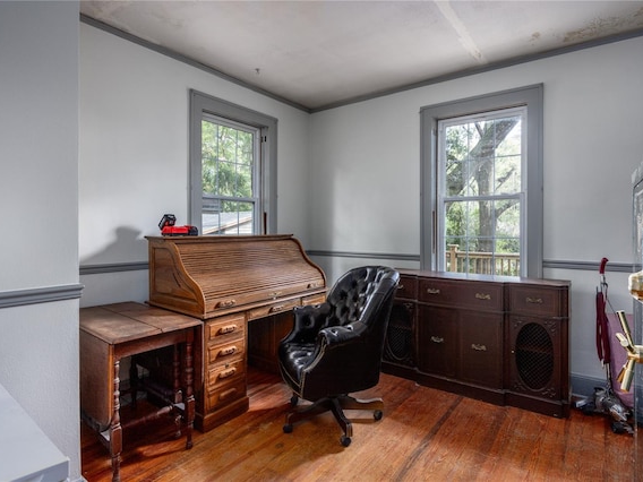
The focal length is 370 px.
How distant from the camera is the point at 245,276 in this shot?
2910mm

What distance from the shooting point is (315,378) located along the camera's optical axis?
7.78 feet

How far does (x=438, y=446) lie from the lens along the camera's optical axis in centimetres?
231

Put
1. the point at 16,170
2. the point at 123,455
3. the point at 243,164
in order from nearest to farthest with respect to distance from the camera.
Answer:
the point at 16,170, the point at 123,455, the point at 243,164

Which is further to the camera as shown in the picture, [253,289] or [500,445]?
[253,289]

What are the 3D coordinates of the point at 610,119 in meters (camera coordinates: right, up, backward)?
(2.24, 0.94, -2.81)

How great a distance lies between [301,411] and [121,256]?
5.84 feet

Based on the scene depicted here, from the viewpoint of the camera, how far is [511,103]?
3.24m

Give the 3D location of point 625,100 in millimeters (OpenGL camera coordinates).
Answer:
(2304, 1067, -2756)

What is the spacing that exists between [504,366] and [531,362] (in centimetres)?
20

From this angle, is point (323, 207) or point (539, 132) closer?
point (539, 132)

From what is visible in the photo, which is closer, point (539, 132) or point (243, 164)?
point (539, 132)

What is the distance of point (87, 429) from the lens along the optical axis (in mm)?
2520

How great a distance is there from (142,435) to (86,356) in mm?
691

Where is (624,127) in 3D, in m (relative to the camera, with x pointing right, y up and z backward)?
(2.30, 0.86, -2.76)

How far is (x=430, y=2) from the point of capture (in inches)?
95.1

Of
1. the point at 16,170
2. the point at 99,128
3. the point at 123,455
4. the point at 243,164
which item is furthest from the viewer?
the point at 243,164

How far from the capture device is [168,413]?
2.40m

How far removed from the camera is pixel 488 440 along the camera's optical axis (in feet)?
7.77

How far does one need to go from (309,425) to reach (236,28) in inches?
115

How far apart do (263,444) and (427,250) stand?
230 centimetres

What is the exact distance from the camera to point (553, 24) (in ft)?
8.63

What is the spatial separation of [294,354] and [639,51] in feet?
11.1
